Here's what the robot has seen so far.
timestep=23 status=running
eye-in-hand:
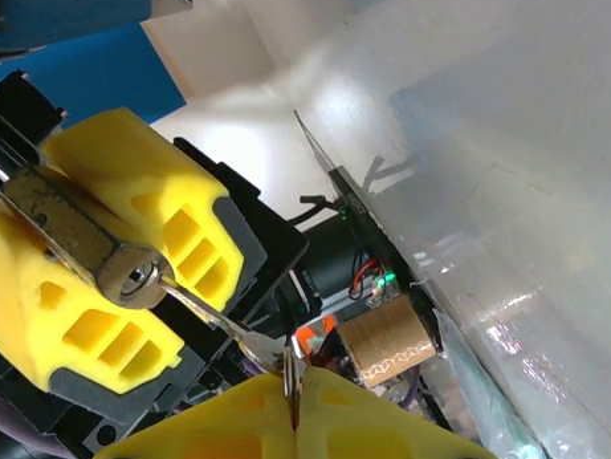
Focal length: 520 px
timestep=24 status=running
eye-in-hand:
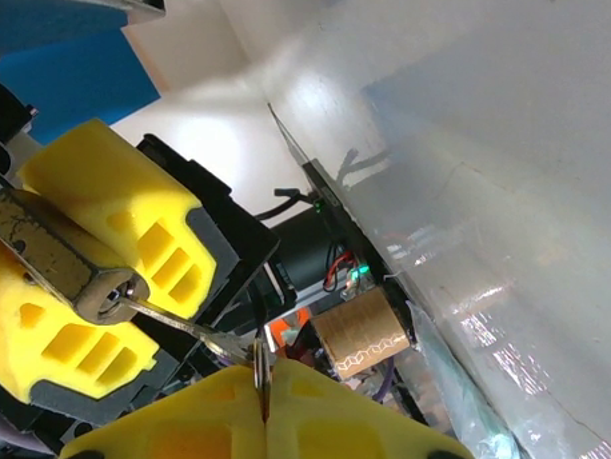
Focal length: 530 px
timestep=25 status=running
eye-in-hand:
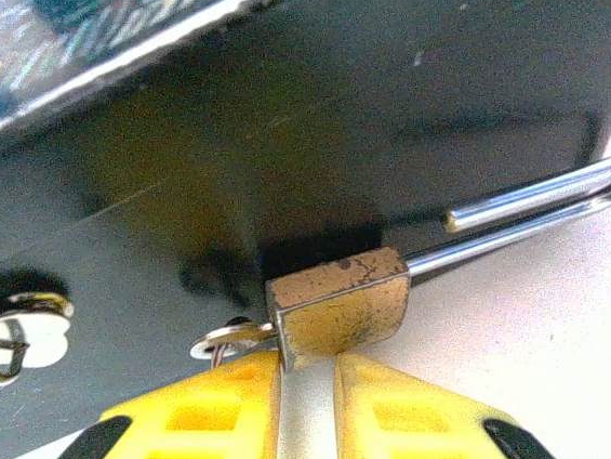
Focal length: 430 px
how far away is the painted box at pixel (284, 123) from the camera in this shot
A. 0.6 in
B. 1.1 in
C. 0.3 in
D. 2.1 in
D. 2.1 in

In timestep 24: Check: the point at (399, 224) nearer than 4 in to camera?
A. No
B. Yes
A. No

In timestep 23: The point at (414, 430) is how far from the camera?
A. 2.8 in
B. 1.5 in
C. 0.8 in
A. 2.8 in

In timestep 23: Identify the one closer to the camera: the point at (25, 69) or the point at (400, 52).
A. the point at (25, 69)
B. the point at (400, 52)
B. the point at (400, 52)

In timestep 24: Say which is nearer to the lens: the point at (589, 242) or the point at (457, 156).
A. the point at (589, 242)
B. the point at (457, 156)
A. the point at (589, 242)

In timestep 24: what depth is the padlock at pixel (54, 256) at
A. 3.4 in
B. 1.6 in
A. 3.4 in

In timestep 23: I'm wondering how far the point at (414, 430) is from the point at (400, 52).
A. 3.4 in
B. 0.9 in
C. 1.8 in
A. 3.4 in

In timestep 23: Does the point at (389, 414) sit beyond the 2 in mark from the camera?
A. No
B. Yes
B. Yes

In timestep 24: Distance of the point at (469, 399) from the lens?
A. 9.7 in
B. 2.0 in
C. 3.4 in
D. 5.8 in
A. 9.7 in

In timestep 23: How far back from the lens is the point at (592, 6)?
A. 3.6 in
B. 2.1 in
B. 2.1 in

